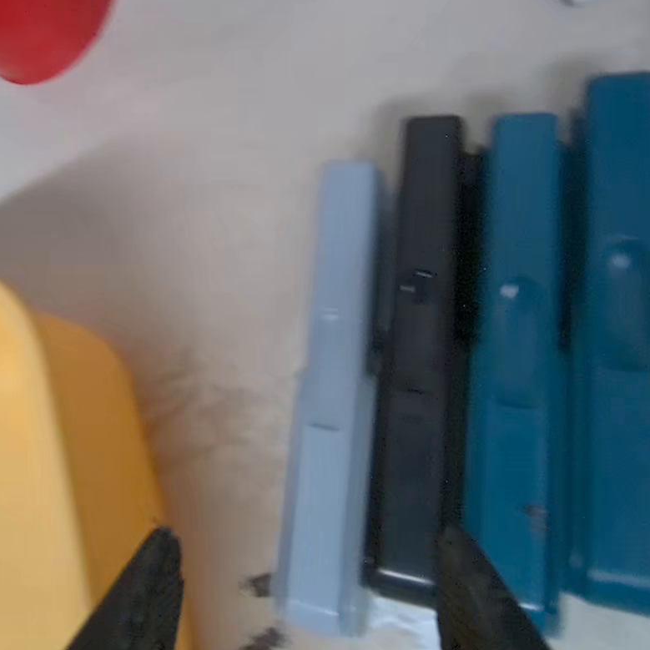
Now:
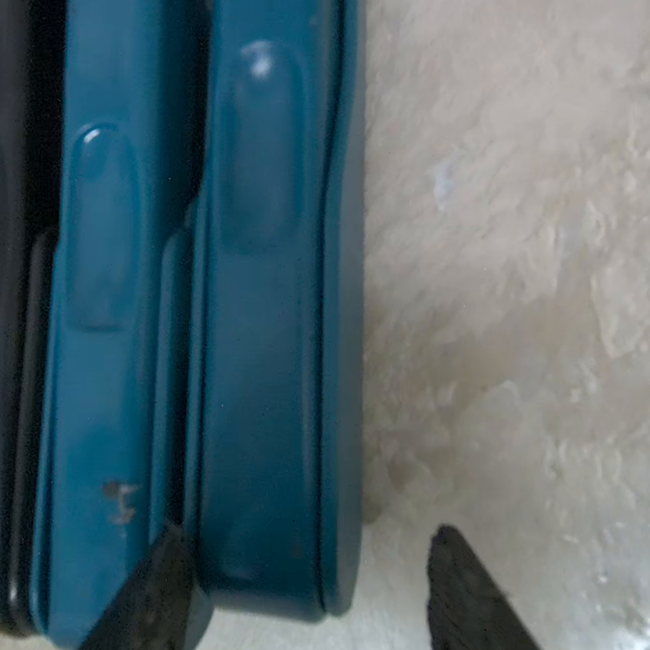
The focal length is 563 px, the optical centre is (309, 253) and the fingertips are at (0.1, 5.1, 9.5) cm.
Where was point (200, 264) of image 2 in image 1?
[580, 373]
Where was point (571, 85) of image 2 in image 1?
out of view
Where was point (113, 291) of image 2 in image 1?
[529, 385]
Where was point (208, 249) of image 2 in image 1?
[587, 364]
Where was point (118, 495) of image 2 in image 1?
[536, 515]
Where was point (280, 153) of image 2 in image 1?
[643, 308]
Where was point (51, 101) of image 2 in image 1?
[467, 260]
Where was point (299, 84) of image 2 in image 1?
out of view
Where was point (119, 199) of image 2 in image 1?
[534, 329]
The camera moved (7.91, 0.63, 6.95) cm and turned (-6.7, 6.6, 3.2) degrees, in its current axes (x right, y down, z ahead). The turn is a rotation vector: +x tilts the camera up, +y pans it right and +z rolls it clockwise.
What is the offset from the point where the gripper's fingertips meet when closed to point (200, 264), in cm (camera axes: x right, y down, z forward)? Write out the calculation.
Same point in image 1: (580, 373)
Lens distortion: small
Corrected for the turn = (580, 373) rotated by (6.7, -6.6, -3.2) degrees = (504, 289)
Shift in x = 504 − 200 = 304 px
Pixels from centre = 504 − 309 = 195 px
Depth = (focal length × move right − pixels from centre × move ahead) / shift = (563 × 7.91 − 195 × 6.95) / 304 = (4453.33 − 1355.25) / 304 = 3098.08 / 304 = 10.2 cm
Right of the camera = (x − centre x) × depth / focal length = (200 − 309) × 10.2 / 563 = -2.0 cm
Down from the camera = (y − centre y) × depth / focal length = (264 − 253) × 10.2 / 563 = 0.2 cm
From the fingertips = (right, down, depth) − fingertips = (-2.0, 0.2, 10.2) − (0.1, 5.1, 9.5) = (-2.1, -4.9, 0.7) cm
If I closed now, would that point be between the fingertips? no
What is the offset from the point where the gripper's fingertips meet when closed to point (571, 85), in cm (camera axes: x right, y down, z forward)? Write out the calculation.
Same point in image 1: out of view, so can't triangulate
Depth by eye ≈ 11.7 cm
Right of the camera ≈ 5.5 cm
Down from the camera ≈ -3.3 cm
From the fingertips = (right, down, depth) − fingertips = (5.5, -3.3, 11.7) − (0.1, 5.1, 9.5) = (5.4, -8.4, 2.2) cm
If I closed now, would that point be between the fingertips? no
